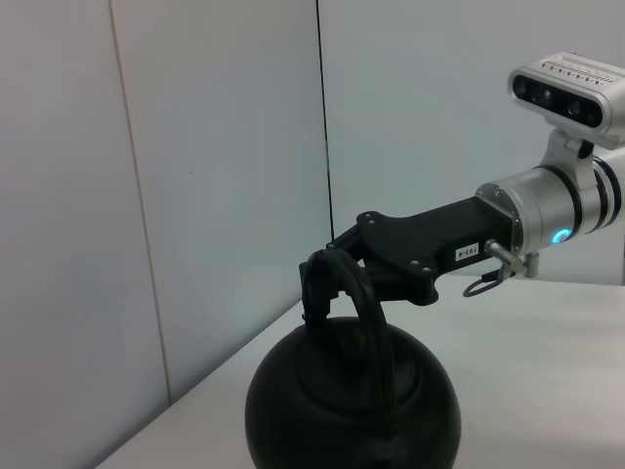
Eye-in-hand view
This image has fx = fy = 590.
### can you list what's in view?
there's a robot arm with a black gripper and a silver camera, a round black object with a handle, a white surface and pale walls.

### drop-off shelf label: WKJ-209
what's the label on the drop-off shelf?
WKJ-209

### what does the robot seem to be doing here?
gripping a black object's handle

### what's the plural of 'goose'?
geese

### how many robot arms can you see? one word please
one

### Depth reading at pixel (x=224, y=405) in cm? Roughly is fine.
Approx. 57 cm.

